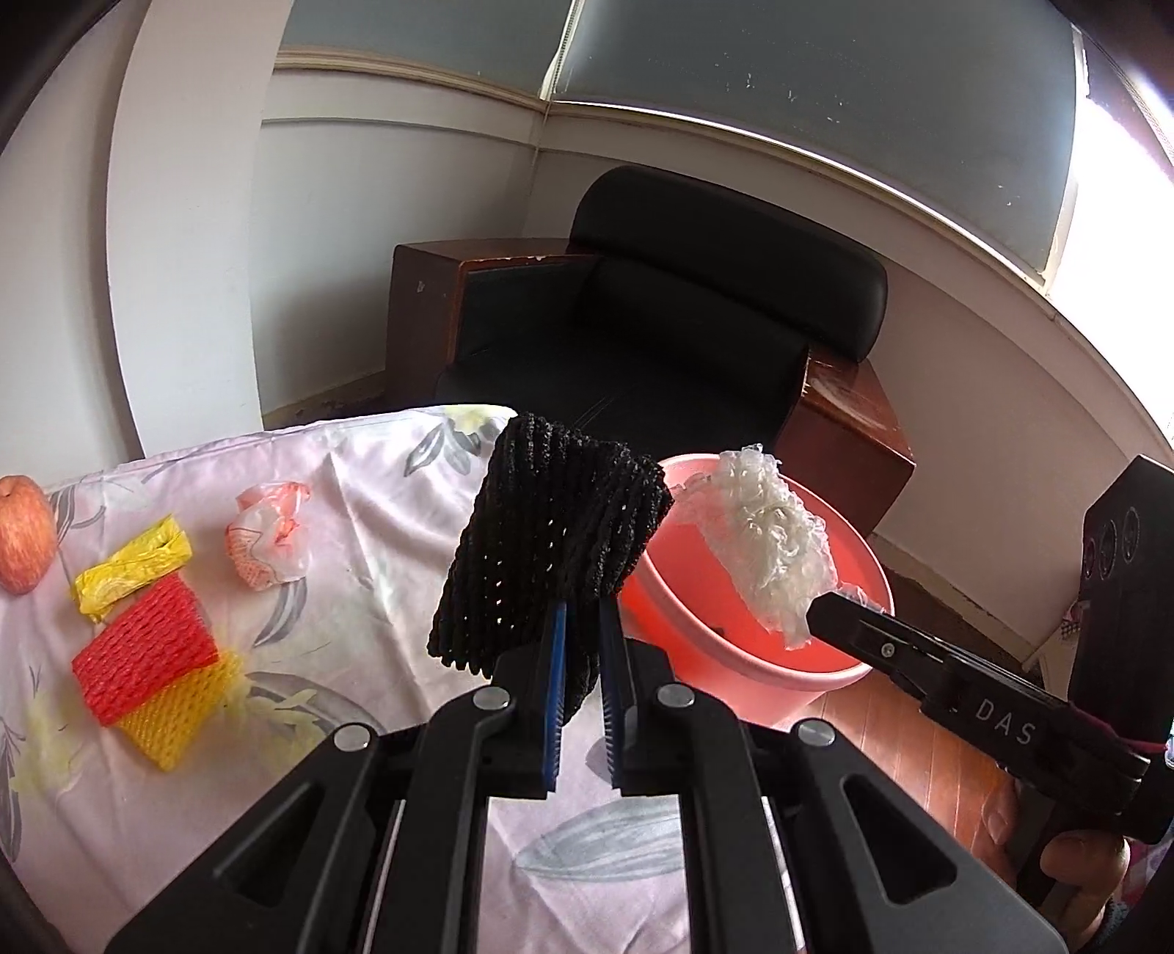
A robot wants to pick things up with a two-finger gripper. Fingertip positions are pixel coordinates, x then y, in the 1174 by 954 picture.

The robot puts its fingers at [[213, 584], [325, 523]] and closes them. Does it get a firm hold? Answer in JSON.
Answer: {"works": true}

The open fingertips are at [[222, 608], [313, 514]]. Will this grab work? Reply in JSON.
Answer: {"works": false, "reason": "slips"}

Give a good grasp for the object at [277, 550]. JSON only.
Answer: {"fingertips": [[218, 550], [325, 539]]}

